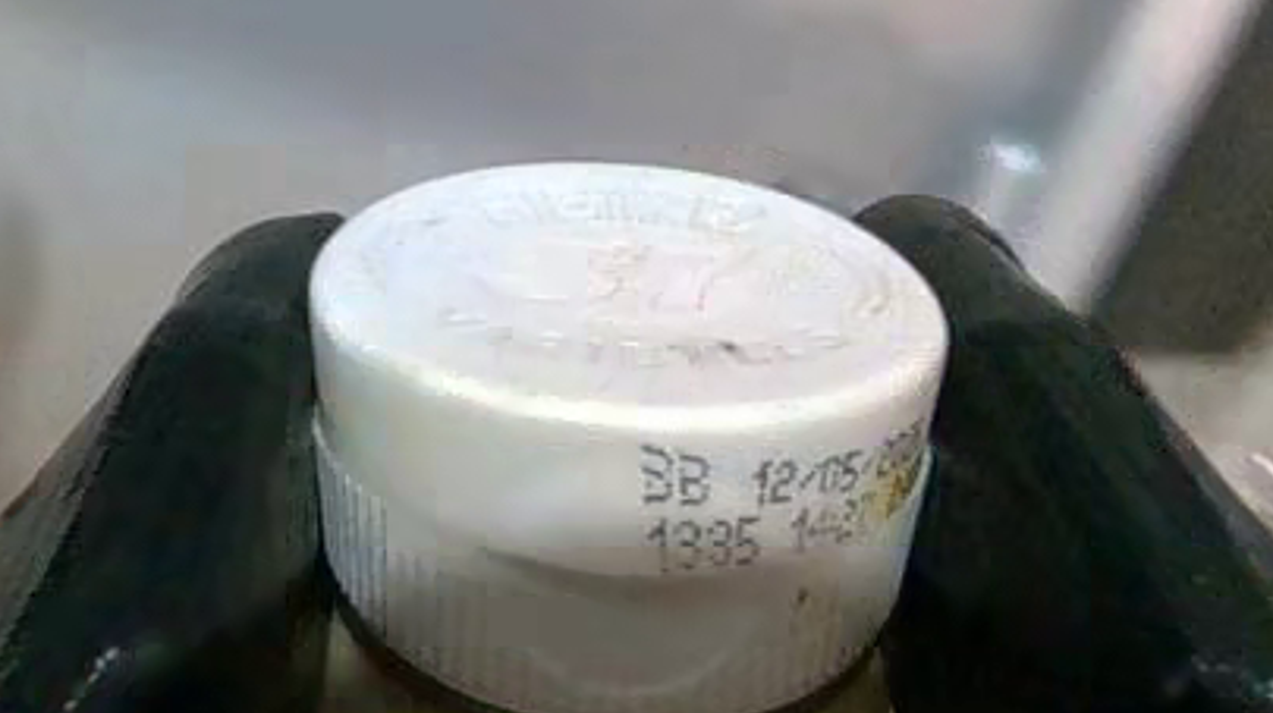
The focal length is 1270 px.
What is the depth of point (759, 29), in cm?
20.7
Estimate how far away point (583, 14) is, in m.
0.217
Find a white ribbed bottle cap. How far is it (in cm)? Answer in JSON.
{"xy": [630, 397], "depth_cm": 6.1}
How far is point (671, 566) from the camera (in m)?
0.061
